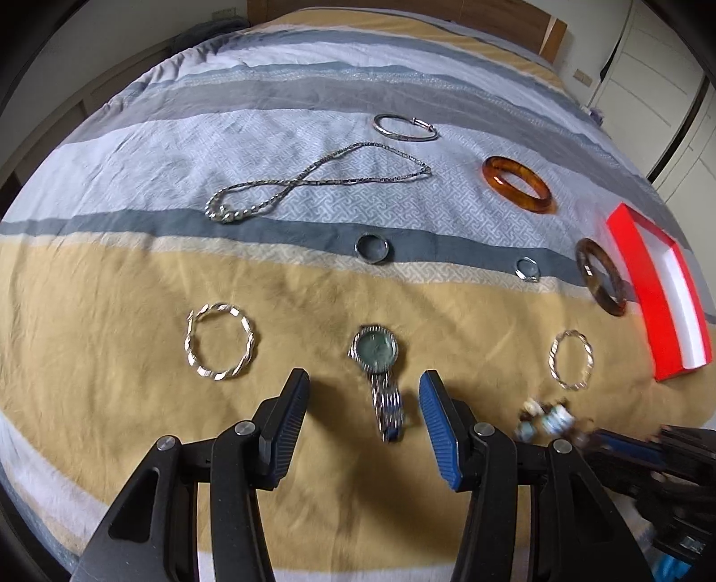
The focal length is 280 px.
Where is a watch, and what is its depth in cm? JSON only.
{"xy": [374, 348], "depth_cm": 13.2}
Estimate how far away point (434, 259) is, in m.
0.163
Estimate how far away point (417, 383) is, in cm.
12.6
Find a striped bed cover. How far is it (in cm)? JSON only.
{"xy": [379, 500], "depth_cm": 10.0}
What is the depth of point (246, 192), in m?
0.172
